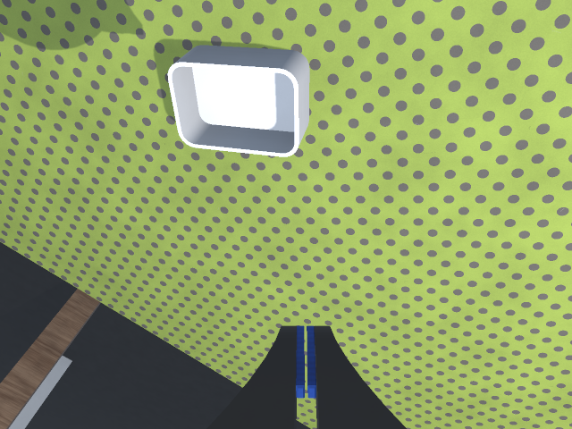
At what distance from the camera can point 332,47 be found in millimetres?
299

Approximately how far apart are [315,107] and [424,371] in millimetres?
320

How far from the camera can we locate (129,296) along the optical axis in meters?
0.531

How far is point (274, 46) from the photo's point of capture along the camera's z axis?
1.009ft

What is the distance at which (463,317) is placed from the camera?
1.381ft

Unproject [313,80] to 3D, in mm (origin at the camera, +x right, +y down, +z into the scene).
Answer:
(19, -94, 316)

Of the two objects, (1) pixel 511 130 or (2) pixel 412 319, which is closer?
(1) pixel 511 130

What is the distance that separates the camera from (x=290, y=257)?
0.428 metres

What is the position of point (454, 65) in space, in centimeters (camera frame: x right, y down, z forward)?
(10.8, -9.6, 28.7)

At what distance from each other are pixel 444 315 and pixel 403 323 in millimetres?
41

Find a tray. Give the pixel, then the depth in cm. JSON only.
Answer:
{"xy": [241, 99], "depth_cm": 33.5}

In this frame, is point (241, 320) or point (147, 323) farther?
point (147, 323)

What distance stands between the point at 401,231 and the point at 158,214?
229 mm

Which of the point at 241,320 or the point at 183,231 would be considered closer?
the point at 183,231

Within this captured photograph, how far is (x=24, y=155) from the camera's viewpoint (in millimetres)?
430

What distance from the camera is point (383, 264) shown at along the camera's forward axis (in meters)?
0.405

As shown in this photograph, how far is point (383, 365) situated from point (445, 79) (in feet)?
1.066

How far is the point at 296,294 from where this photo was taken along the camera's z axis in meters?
0.458
